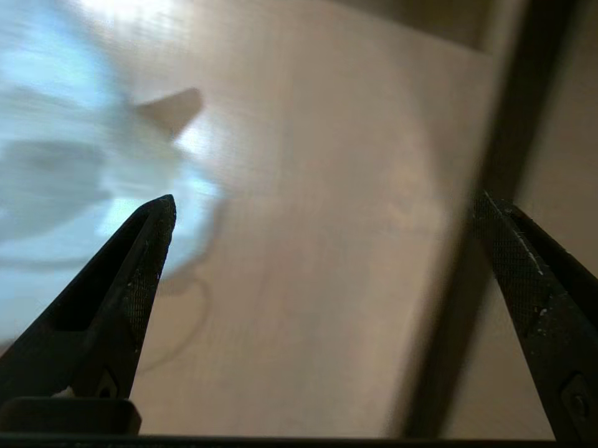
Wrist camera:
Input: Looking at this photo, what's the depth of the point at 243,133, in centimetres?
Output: Approx. 32.1 cm
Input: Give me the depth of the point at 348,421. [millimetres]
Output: Approx. 468 mm
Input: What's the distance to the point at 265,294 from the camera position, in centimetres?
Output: Approx. 37.3 cm
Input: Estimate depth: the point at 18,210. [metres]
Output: Approx. 0.250 m
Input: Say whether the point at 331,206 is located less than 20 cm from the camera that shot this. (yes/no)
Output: No
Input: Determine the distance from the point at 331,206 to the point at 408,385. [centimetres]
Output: Approx. 25.4 cm
